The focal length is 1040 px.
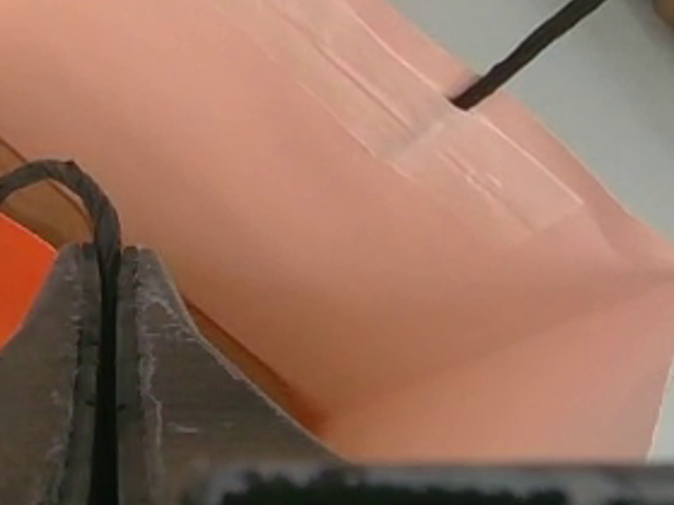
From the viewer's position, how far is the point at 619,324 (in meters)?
0.278

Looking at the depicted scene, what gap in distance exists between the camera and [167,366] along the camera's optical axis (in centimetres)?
9.7

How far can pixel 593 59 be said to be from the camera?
60.9cm

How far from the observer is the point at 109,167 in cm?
37.6

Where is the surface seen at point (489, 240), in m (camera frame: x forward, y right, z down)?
(0.290, 0.038, -0.004)

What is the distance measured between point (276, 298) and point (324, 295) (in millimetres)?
28

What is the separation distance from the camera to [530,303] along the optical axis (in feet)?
0.979

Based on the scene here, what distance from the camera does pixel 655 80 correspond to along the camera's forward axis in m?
0.620

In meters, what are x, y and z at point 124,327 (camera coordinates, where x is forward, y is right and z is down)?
(0.109, -0.023, 0.008)

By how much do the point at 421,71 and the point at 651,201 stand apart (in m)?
0.362

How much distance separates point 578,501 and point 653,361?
0.238 metres

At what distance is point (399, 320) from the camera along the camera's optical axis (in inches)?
13.56

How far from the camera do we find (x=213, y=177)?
1.124 ft

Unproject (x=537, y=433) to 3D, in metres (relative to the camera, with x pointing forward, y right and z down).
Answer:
(0.297, 0.051, 0.047)

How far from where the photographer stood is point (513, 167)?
10.55 inches

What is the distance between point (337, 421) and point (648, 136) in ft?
0.908

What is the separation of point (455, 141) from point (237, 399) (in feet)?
0.615
